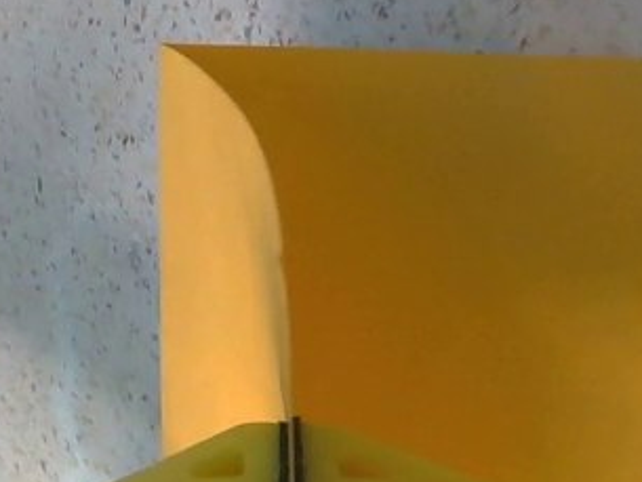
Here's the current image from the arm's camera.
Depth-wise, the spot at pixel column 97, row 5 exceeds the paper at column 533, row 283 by eleven centimetres.
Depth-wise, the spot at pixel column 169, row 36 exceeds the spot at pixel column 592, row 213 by nine centimetres.
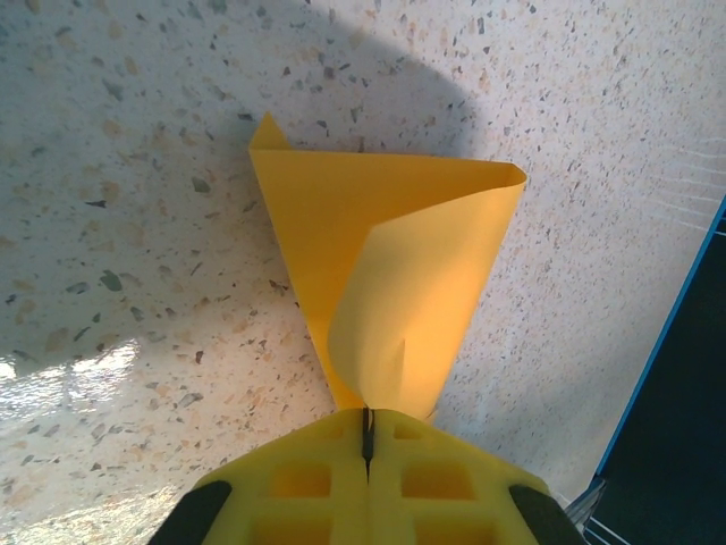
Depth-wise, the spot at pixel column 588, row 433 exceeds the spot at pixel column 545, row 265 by twenty-two centimetres.
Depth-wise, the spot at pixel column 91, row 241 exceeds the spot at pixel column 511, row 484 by two centimetres.
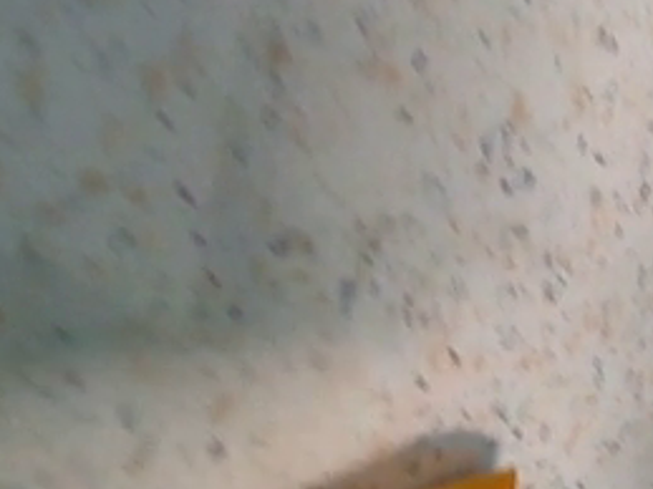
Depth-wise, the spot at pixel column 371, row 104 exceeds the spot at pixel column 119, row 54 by two centimetres.
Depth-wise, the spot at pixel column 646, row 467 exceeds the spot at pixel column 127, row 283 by eight centimetres.
